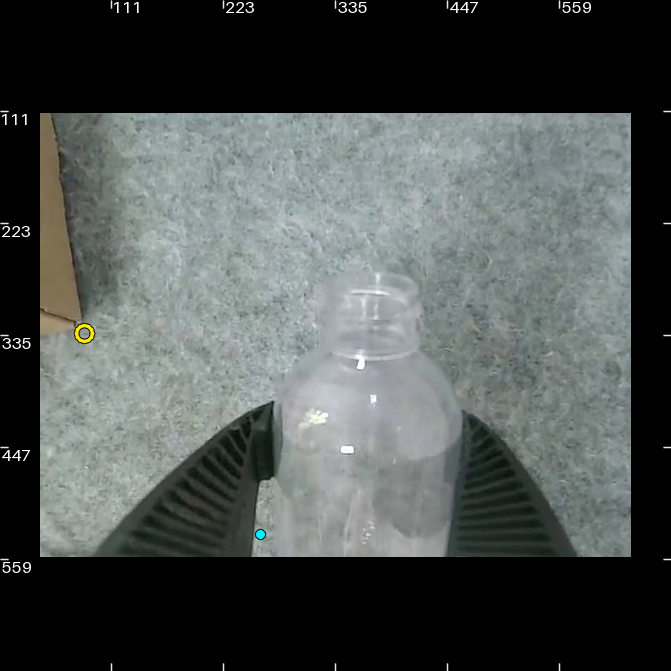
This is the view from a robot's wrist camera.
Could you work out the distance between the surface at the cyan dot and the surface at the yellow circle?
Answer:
Measured in 3D, the distance from the surface at the cyan dot to the surface at the yellow circle is 11.5 cm.
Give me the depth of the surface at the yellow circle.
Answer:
Along the camera's viewing axis, the surface at the yellow circle is 21.2 cm out.
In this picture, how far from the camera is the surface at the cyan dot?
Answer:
The range from the camera to the surface at the cyan dot is 18.9 cm.
